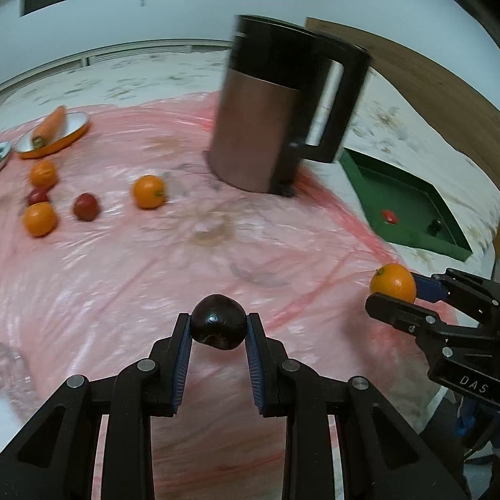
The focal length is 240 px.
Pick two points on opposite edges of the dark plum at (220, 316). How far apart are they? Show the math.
True span ≈ 2.6 cm
Edge pixels: (211, 346), (227, 297)
Apparent span = √((227 - 211)² + (346 - 297)²) = 52 px
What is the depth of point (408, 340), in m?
0.17
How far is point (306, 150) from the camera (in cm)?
23.4
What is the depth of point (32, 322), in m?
0.16
